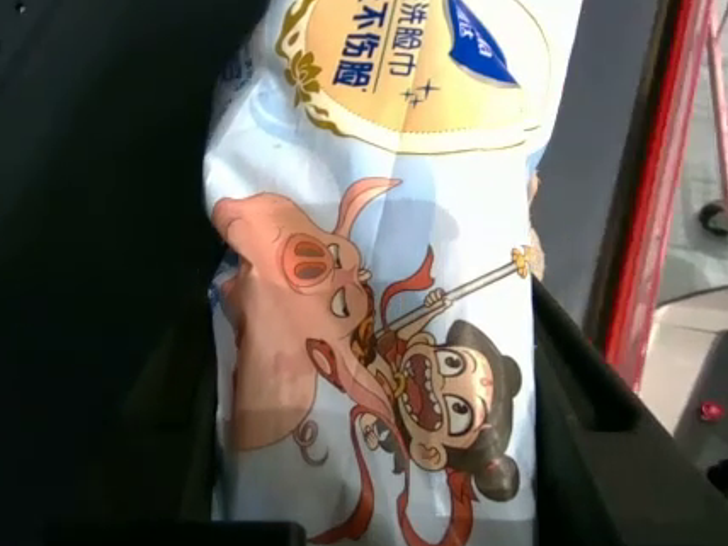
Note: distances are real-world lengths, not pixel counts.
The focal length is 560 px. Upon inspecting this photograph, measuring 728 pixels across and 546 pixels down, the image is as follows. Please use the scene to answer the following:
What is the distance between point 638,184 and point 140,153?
217 millimetres

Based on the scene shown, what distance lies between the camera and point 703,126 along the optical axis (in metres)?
1.182

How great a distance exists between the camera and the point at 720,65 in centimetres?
122.6

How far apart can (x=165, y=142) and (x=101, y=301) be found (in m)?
0.079

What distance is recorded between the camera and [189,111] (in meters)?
0.259

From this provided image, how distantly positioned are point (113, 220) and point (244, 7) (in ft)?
0.406

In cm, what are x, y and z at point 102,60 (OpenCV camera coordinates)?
(-12.9, -10.5, 27.1)

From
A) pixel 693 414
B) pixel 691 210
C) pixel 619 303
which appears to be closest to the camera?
pixel 619 303

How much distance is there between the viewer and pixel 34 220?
24.4cm

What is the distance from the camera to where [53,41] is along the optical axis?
27.5cm

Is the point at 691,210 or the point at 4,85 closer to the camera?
the point at 4,85

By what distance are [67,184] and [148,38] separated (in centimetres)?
8.5

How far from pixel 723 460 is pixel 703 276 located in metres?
0.405

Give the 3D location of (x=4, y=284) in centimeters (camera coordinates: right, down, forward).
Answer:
(-15.8, 0.5, 23.4)

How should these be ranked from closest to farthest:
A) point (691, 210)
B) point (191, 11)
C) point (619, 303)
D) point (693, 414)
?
point (619, 303) → point (191, 11) → point (693, 414) → point (691, 210)

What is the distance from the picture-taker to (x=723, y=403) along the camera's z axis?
82.1 centimetres

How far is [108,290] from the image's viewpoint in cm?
23.4

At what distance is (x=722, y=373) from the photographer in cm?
83.8

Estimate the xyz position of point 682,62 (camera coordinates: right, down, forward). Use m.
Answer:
(0.138, -0.091, 0.256)

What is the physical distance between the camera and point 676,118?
0.250m

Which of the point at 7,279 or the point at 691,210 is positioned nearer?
the point at 7,279

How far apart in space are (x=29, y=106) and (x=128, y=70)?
5.1cm
